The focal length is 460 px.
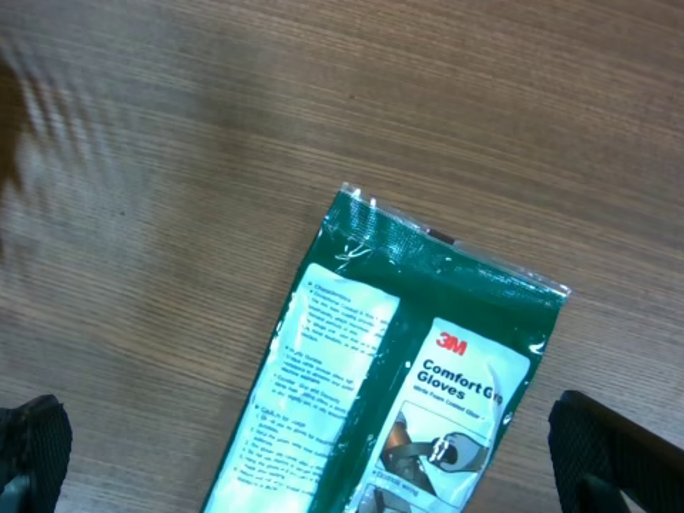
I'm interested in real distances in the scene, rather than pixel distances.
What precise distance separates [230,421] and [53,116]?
0.193 meters

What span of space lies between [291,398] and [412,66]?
0.195 metres

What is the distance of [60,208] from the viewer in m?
0.240

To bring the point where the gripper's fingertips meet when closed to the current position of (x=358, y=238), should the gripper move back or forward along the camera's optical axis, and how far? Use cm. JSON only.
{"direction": "forward", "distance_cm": 15.3}

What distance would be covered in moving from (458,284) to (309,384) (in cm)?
9.5

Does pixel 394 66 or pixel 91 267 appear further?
pixel 394 66

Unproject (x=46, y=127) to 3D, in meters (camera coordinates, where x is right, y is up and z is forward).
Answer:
(-0.162, 0.071, 0.242)

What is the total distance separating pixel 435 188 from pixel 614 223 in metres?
0.107

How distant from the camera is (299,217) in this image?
25.5cm

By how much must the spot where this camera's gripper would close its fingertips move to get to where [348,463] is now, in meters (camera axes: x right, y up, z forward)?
(0.011, -0.073, 0.145)

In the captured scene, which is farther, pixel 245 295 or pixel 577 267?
pixel 577 267

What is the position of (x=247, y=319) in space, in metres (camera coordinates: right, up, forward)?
(-0.052, -0.034, 0.249)

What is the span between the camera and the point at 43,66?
0.798ft

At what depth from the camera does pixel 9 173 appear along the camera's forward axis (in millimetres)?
238

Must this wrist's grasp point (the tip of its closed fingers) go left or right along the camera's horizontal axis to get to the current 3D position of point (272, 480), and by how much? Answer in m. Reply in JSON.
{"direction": "left", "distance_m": 0.028}

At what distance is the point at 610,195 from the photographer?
0.276 m

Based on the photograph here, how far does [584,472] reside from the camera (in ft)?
0.274

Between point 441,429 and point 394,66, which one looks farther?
point 394,66

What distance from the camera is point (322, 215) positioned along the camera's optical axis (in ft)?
0.841

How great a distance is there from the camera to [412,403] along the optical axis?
0.244 metres

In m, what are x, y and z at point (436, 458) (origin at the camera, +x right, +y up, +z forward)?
(0.049, -0.105, 0.244)

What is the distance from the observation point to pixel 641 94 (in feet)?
0.926

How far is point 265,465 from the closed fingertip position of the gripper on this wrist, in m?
0.157

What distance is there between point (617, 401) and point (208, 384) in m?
0.229

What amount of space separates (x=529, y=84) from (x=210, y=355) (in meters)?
0.237
